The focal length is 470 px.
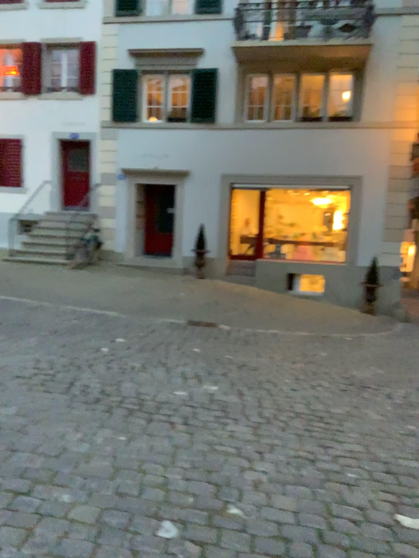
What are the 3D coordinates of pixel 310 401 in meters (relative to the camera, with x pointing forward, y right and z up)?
(4.05, 0.88, -1.12)

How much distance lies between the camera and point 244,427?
130 inches

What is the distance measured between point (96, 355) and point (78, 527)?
278 centimetres

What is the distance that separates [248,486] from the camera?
250 cm

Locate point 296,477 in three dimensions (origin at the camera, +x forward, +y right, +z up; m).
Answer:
(2.66, 0.50, -1.17)

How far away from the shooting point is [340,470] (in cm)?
281

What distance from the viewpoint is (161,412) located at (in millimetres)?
3398

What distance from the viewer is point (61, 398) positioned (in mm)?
3410

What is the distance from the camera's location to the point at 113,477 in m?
2.41

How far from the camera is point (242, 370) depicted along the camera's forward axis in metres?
4.78

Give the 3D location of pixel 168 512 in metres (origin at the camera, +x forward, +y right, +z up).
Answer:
(2.18, -0.19, -1.12)

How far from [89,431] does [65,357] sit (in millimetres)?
1699

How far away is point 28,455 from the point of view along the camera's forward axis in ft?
8.32

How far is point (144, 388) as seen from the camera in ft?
12.8

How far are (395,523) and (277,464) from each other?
0.70 metres
